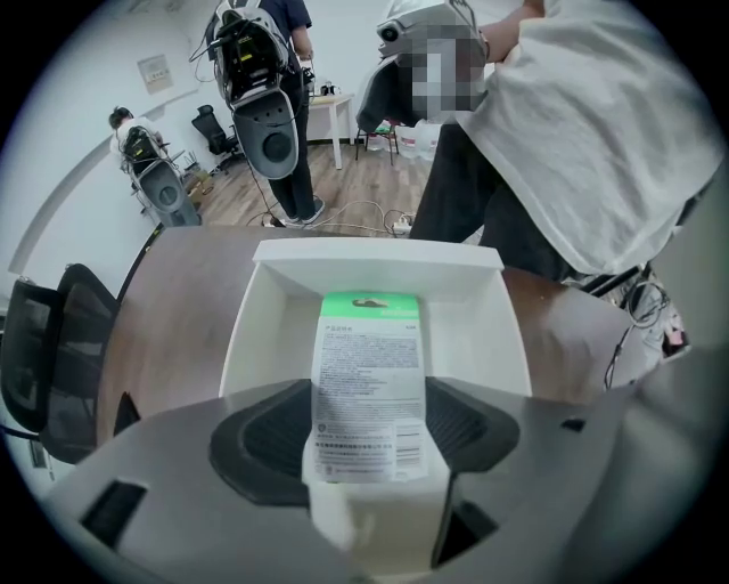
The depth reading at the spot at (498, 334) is 9.6 cm.
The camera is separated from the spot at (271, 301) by 11.8 cm.
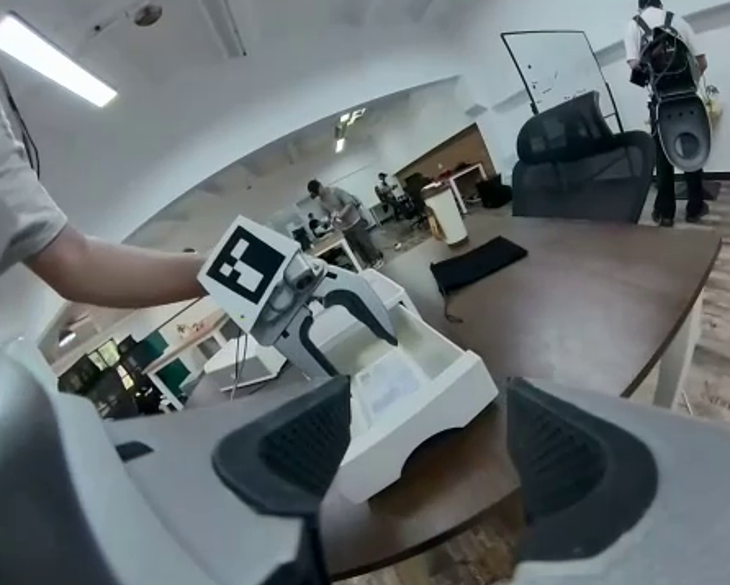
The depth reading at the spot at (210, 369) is 64.2 cm.
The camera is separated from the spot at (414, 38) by 236.9 cm.
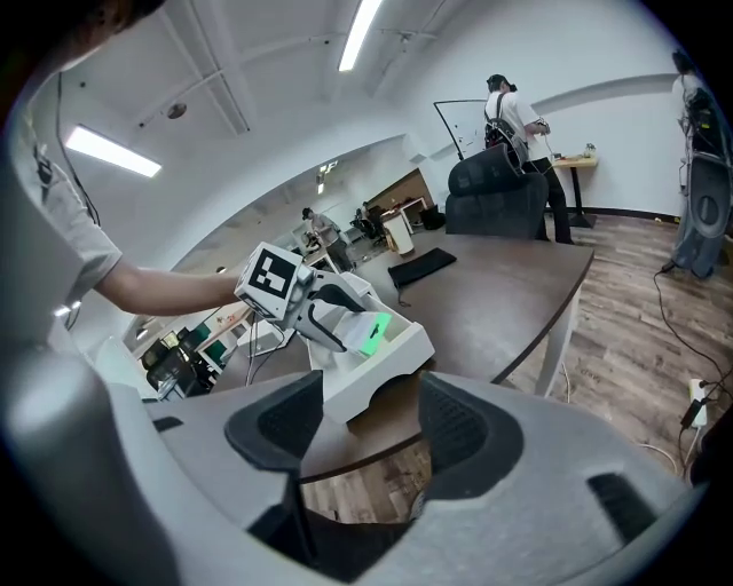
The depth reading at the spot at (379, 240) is 455.6 cm.
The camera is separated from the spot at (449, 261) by 47.2 cm.
